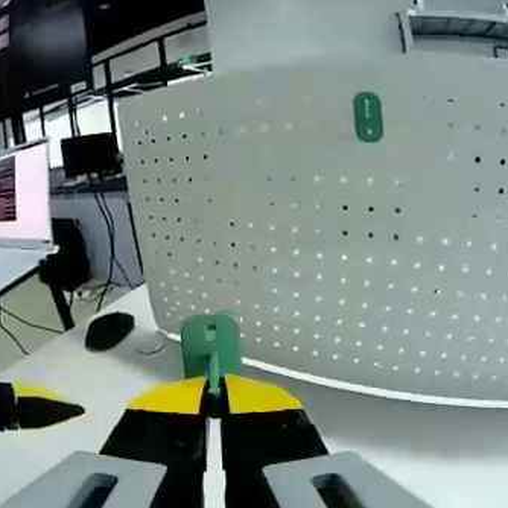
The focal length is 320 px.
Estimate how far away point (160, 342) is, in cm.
48.1
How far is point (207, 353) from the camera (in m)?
0.12
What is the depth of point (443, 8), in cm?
156.4
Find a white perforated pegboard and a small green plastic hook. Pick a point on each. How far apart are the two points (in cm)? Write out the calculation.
White perforated pegboard: at (435, 234), depth ~ 23.9 cm
Small green plastic hook: at (210, 347), depth ~ 12.6 cm
Gap across the image ~ 20.8 cm
Depth gap = 23.9 - 12.6 = 11.3 cm
Straight-line distance = sqrt(gap across the image**2 + depth gap**2) = sqrt(20.8**2 + 11.3**2) = 23.7 cm
